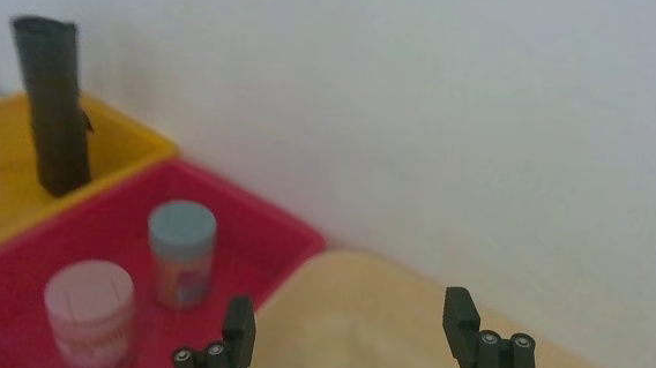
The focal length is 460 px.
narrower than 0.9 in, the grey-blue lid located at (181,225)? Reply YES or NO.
NO
